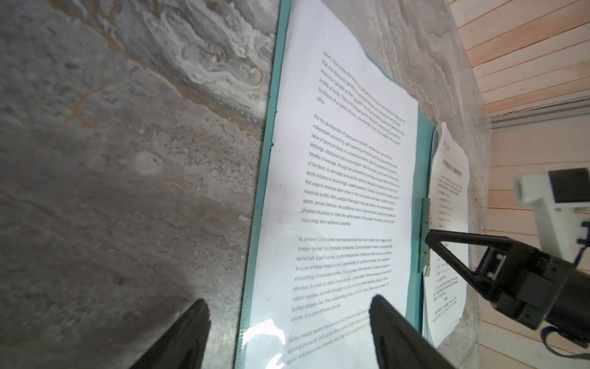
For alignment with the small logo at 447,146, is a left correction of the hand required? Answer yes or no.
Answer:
No
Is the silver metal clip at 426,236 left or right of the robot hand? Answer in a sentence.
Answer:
Relative to the end effector, the silver metal clip at 426,236 falls on the right.
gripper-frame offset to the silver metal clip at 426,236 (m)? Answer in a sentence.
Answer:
The TCP reaches the silver metal clip at 426,236 after a tool-frame translation of 0.19 m to the right, 0.09 m down and 0.16 m forward.
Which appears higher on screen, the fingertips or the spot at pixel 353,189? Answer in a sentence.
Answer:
In the frame, the spot at pixel 353,189 appears higher than the fingertips.
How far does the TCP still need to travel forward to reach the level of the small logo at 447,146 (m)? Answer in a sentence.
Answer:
The small logo at 447,146 lies ahead of the gripper tips, along the gripper axis, by 0.28 m.
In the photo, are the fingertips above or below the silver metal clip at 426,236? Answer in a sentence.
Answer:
The fingertips appear below the silver metal clip at 426,236 in the photo.
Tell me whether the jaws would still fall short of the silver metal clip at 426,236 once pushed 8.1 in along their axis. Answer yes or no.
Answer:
No
